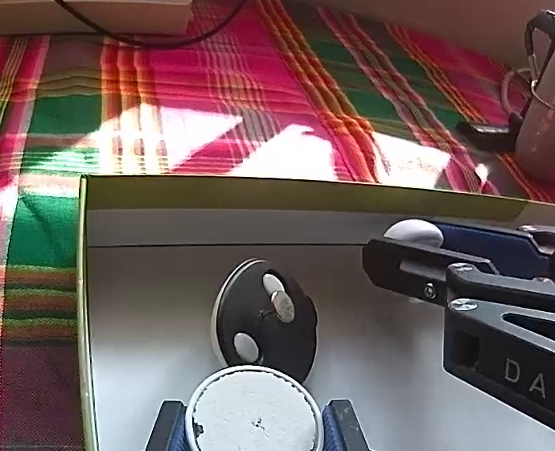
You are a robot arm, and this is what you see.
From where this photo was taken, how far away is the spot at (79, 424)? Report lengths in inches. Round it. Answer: 5 in
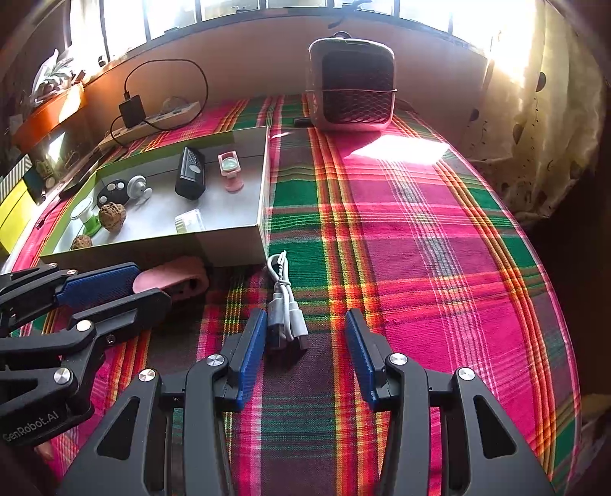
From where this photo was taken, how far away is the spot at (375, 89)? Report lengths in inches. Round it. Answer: 9 in
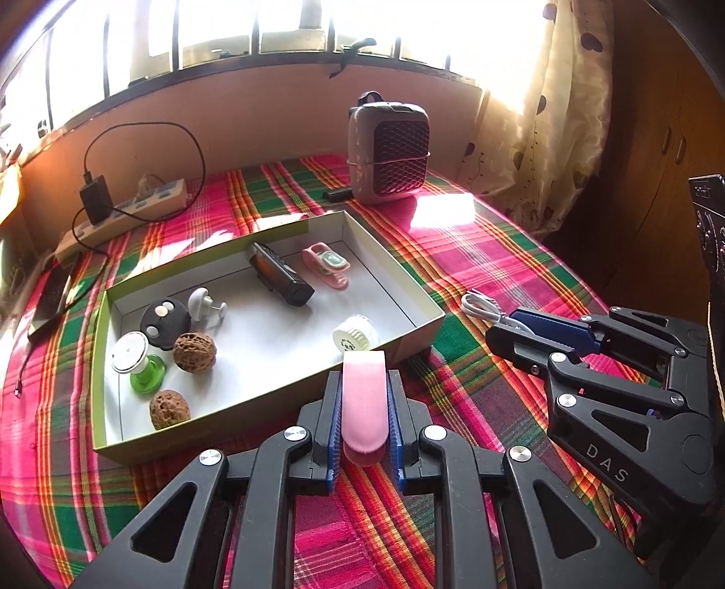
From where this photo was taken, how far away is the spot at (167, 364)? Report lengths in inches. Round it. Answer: 7 in
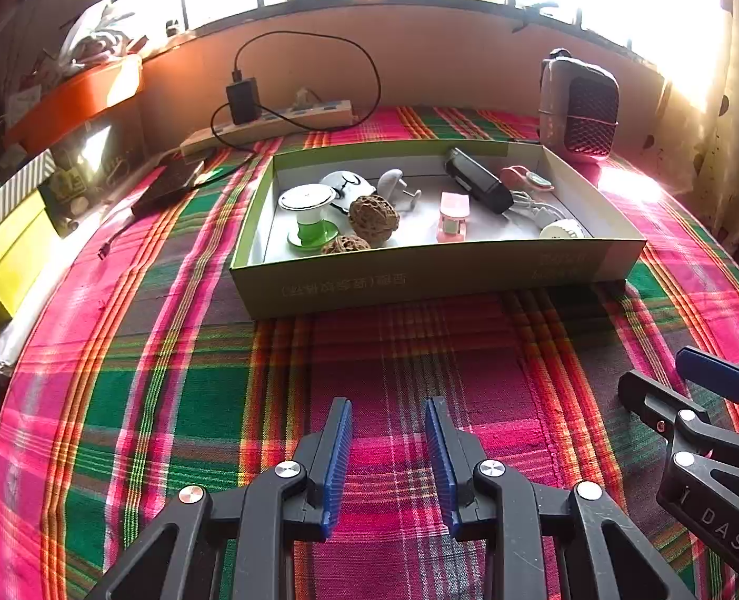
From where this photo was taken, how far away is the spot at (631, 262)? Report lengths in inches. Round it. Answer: 6 in
